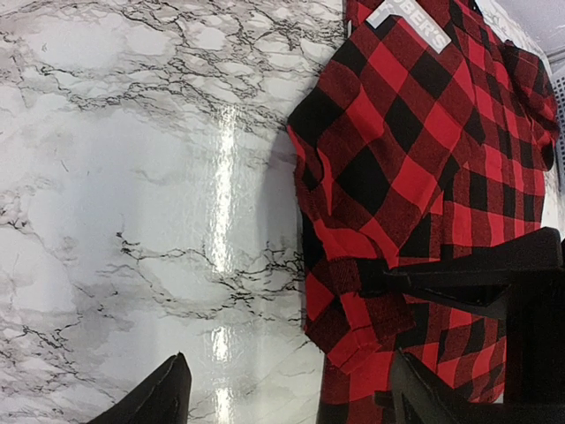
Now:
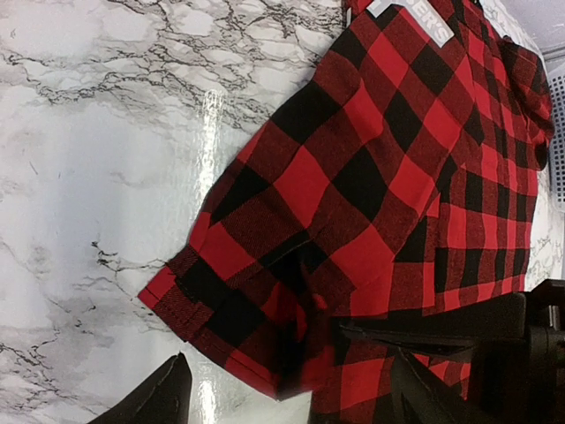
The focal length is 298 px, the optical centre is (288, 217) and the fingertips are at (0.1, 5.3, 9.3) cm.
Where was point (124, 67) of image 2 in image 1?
[147, 78]
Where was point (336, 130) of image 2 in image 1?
[340, 132]
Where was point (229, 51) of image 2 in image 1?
[240, 63]
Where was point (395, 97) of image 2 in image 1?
[396, 101]
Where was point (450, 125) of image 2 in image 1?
[451, 127]
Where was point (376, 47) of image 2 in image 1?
[376, 55]
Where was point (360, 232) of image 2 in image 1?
[362, 225]
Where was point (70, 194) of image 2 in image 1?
[97, 189]
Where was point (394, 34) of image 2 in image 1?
[392, 42]
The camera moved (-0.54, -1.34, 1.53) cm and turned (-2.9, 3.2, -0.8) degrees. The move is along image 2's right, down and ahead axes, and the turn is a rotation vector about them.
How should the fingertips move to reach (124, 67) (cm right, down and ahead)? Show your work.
Same point in image 1: (147, 78)
Lens distortion: too large to triangulate
Estimated depth ≈ 13.9 cm
Right of the camera ≈ -9.4 cm
Down from the camera ≈ -8.6 cm
From the fingertips = (right, down, depth) - fingertips = (-9.4, -8.6, 13.9) - (0.1, 5.3, 9.3) = (-9.5, -13.9, 4.6) cm
Between the fingers? no
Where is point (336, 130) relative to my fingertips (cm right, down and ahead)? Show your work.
Same point in image 1: (340, 132)
Lens distortion: small
Without the rotation = (340, 132) rotated by (2.9, -3.2, 0.8) degrees = (325, 117)
Disparity in y = 117 - 130 = -13 px
Pixels from centre = 117 - 217 = -100 px
Depth = (focal length × move down - pixels from centre × move ahead) / disparity = (298 × (-1.34) - (-100) × 1.53) / (-13) = (-399.32 - (-153)) / (-13) = -246.32 / (-13) = 18.9 cm
Right of the camera ≈ 3.2 cm
Down from the camera ≈ -5.8 cm
From the fingertips = (right, down, depth) - fingertips = (3.2, -5.8, 18.9) - (0.1, 5.3, 9.3) = (3.1, -11.1, 9.6) cm
Between the fingers? no
